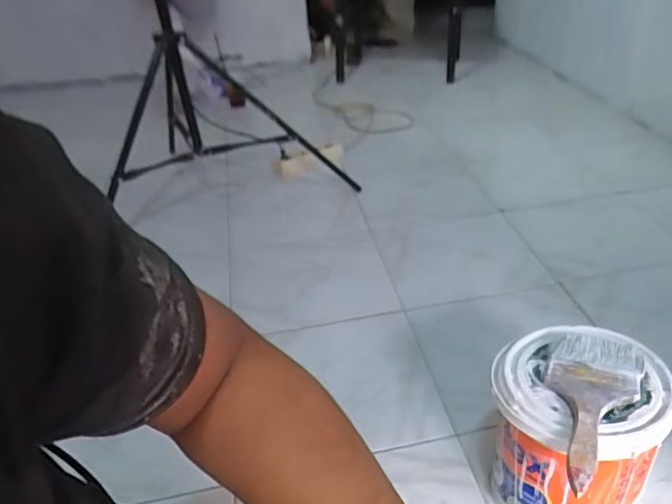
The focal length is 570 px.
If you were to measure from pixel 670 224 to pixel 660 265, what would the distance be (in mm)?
218

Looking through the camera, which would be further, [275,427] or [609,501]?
[609,501]

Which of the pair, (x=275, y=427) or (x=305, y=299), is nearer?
(x=275, y=427)

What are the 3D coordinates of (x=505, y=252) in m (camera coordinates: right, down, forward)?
(0.357, 0.002, 1.171)

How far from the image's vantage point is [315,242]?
1359mm

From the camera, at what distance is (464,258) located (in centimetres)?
116.6

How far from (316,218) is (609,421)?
101.1 cm

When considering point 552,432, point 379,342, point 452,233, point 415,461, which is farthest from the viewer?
point 452,233

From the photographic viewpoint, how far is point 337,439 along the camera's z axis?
13.99 inches

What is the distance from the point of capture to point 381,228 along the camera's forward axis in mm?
1384

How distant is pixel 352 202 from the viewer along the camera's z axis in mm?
1473

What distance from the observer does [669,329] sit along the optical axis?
94.5 cm

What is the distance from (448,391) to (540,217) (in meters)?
0.634

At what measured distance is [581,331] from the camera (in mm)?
625

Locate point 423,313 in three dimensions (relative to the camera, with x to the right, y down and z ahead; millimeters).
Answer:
(164, 116, 1048)

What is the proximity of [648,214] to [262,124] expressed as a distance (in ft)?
3.272

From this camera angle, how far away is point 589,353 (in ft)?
1.899

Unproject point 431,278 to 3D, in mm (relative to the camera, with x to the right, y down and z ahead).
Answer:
(196, 55, 1145)

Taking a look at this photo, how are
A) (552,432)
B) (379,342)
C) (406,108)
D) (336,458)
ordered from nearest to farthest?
1. (336,458)
2. (552,432)
3. (379,342)
4. (406,108)

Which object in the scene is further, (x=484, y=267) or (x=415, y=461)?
(x=484, y=267)

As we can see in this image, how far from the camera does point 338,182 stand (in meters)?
1.568

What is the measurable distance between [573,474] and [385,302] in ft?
2.158

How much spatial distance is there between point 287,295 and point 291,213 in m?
0.379
